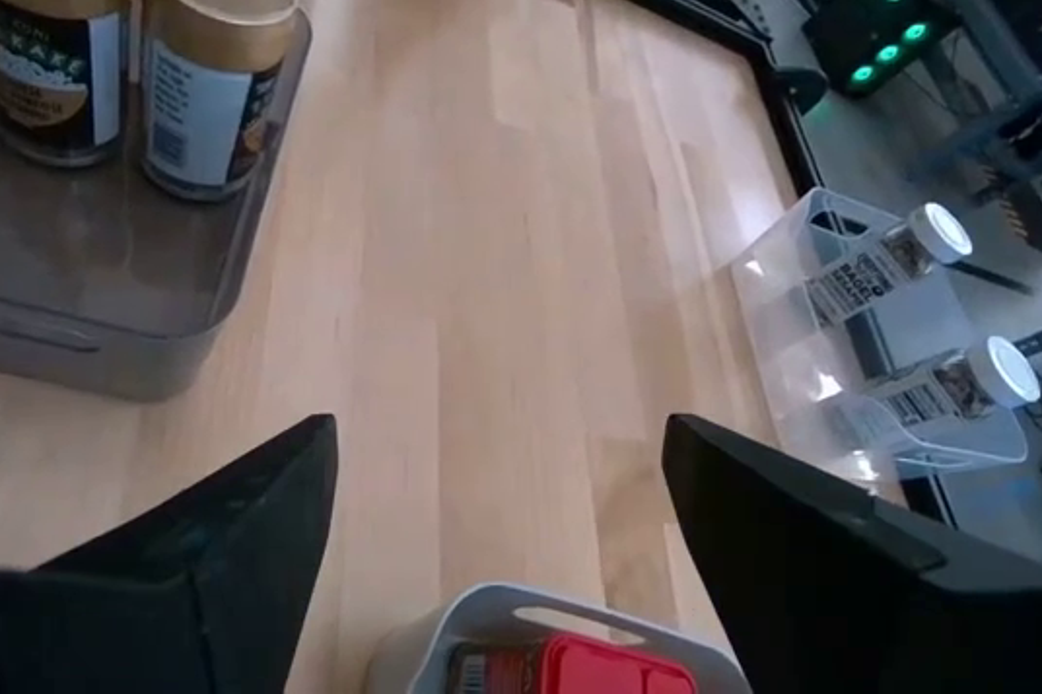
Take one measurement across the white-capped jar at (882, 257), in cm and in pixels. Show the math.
Actual size ≈ 4.2 cm
Opposite edges: (872, 236), (898, 286)
Apparent size = √((898 − 872)² + (286 − 236)²) = 56 px
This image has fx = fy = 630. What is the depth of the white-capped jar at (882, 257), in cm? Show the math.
Depth = focal length × actual size ÷ apparent size = 630 × 4.2 ÷ 56 = 47.2 cm
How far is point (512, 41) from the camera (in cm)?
52.9
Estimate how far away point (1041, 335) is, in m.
2.652
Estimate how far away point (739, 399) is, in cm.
44.3
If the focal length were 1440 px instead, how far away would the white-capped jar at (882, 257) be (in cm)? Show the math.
Depth = focal length × actual size ÷ apparent size = 1440 × 4.2 ÷ 56 = 108.0 cm
